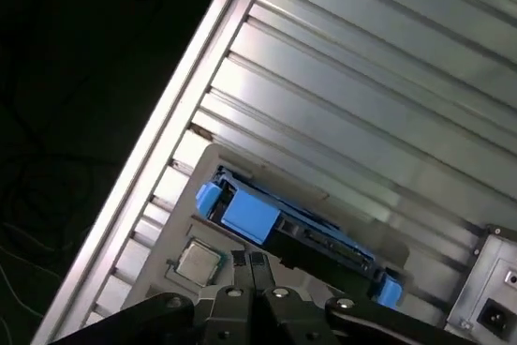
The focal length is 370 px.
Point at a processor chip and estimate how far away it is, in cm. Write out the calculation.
Position in the image: (199, 264)
Edges: (182, 254), (216, 272)
Size in pixels = sqrt((216 - 182)^2 + (272 - 254)^2) = 38 px
Real size ≈ 3.5 cm
Distance = focal length * real size / size in pixels = 370 * 3.5 / 38 = 34.1 cm
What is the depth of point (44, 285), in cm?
119.3
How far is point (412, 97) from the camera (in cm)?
36.2
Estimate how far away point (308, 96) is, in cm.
36.5
